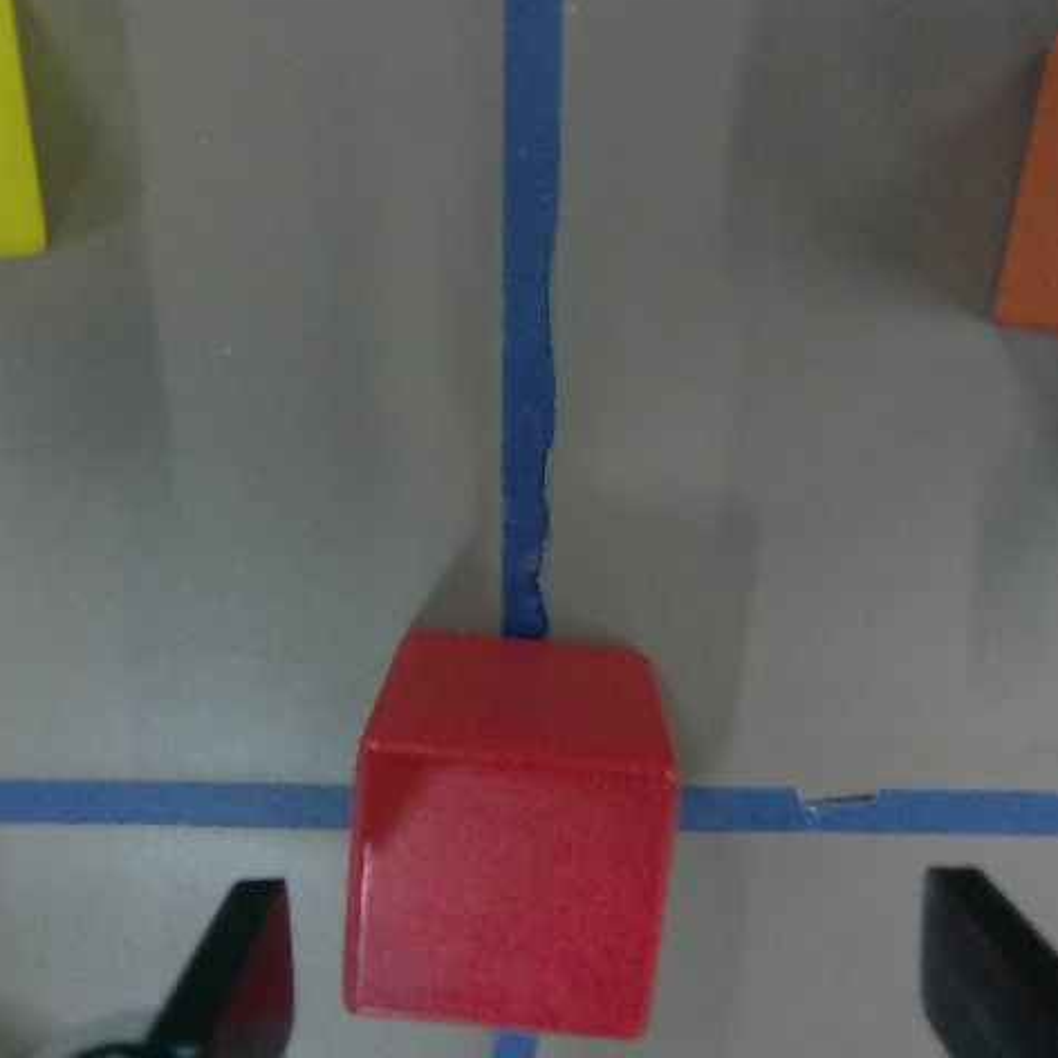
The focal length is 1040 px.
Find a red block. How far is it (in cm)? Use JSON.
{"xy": [514, 799], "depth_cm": 15.5}
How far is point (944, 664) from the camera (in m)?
0.201
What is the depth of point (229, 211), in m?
0.184
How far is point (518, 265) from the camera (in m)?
0.185
